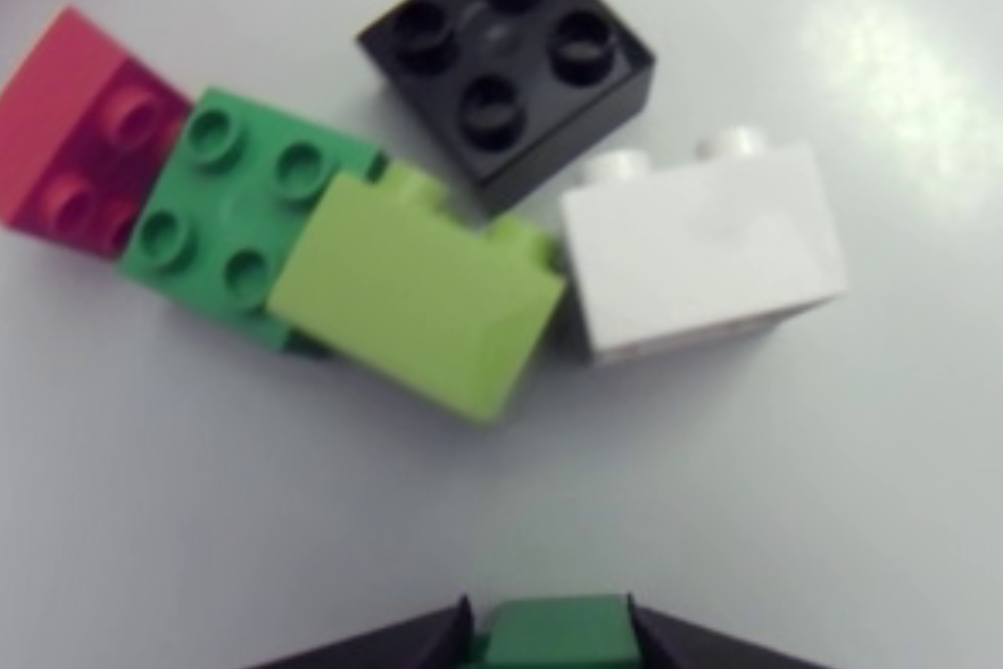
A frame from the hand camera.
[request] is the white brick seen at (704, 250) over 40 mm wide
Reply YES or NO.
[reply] NO.
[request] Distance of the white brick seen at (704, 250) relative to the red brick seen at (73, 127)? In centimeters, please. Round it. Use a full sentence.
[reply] The distance of the red brick seen at (73, 127) from the white brick seen at (704, 250) is about 9 cm.
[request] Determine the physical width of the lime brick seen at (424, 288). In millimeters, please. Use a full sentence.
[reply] The true width of the lime brick seen at (424, 288) is 20 mm.
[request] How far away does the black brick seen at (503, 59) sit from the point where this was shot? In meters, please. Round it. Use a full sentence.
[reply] Seen from the camera, the black brick seen at (503, 59) lies at a depth of 0.10 m.
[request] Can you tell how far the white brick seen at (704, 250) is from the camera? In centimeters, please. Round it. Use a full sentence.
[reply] From the lens, the white brick seen at (704, 250) is about 9 cm away.
